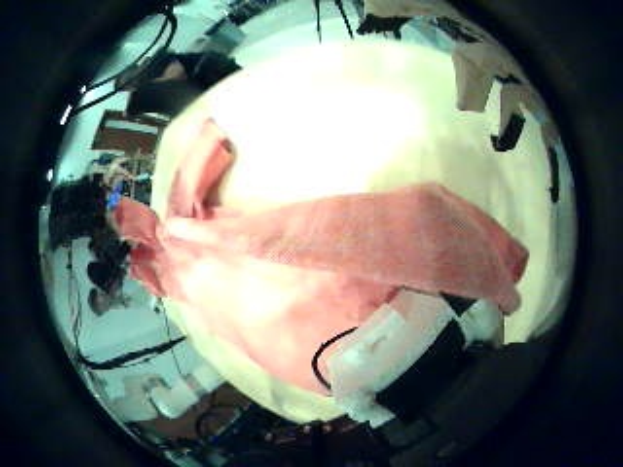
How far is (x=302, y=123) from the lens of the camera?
0.118m

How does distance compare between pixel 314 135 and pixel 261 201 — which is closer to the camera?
pixel 314 135

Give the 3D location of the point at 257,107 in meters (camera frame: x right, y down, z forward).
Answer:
(-0.059, -0.147, 0.139)

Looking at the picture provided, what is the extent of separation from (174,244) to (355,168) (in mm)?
274

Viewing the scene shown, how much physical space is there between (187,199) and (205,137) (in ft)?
0.293

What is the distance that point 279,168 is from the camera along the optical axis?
131 millimetres

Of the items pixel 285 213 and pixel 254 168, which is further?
pixel 254 168

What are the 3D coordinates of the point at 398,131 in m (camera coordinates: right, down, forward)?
(0.070, -0.076, 0.087)

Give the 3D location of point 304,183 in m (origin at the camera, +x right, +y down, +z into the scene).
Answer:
(-0.002, -0.039, 0.122)

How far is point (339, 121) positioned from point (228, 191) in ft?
0.467

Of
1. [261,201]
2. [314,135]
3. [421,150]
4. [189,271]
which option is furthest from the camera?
[189,271]

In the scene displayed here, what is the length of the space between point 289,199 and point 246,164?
0.235 feet

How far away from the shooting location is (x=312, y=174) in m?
0.119

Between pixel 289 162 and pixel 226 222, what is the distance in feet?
0.286

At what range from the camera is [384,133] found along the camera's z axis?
9.2 cm

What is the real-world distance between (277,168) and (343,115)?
77 mm

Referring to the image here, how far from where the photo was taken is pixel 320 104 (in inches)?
4.31

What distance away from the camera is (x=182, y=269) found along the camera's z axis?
19.4 centimetres

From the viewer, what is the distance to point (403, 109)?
0.082m

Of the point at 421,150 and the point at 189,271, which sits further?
the point at 189,271

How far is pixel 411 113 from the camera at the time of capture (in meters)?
0.080

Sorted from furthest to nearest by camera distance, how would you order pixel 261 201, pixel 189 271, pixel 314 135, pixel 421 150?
1. pixel 189 271
2. pixel 261 201
3. pixel 314 135
4. pixel 421 150

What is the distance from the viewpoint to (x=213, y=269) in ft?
0.557
